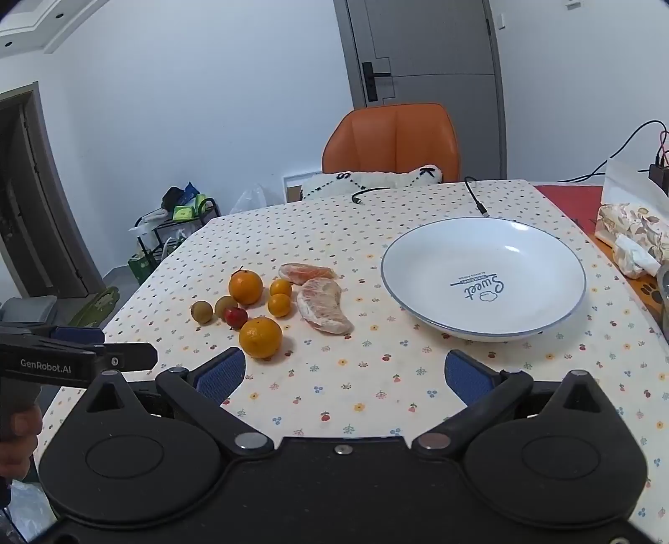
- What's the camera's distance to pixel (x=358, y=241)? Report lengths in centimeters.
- 44.3 centimeters.
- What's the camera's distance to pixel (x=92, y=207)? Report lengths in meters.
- 1.974 meters.
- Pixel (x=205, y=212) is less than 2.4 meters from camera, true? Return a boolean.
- True
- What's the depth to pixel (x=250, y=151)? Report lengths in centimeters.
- 174.3 centimeters.
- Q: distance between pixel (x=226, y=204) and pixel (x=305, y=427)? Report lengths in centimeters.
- 197.4 centimeters.
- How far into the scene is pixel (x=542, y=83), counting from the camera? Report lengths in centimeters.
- 97.5 centimeters.
